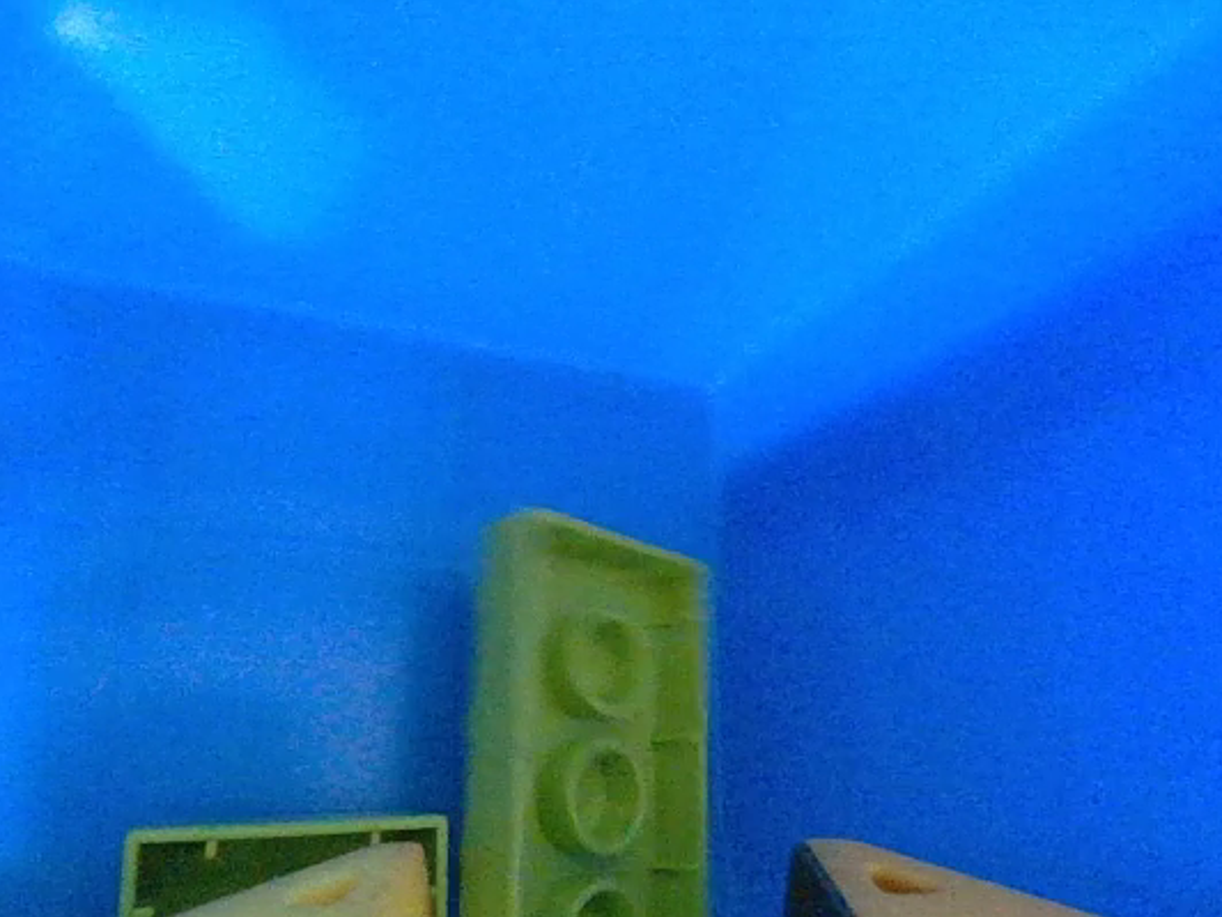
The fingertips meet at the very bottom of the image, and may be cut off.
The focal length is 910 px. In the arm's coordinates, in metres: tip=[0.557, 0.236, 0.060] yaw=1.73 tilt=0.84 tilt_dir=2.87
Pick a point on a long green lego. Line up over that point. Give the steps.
Long green lego: pixel (589, 803)
Going straight down, the gripper lands at: (587, 889)
Offset right in the image ≈ 0.001 m
Offset up in the image ≈ 0.009 m
Image right, in the arm's axes = (cos(yaw), sin(yaw)) = (cos(1.73), sin(1.73)) = (-0.159, 0.987)
Image up, in the arm's axes = (-sin(yaw), cos(yaw)) = (-0.987, -0.159)
Move = offset right × image right + offset up × image up = 0.001 × (-0.159, 0.987) + 0.009 × (-0.987, -0.159) = (-0.009, 0.000) m
New position = tip + move = (0.557, 0.236) + (-0.009, 0.000) = (0.548, 0.236) m
Length of the move = √((-0.009)² + 0.000²) = 0.009 m
Already lined up (within 0.02 m)? 0.009 < 0.02, so yes
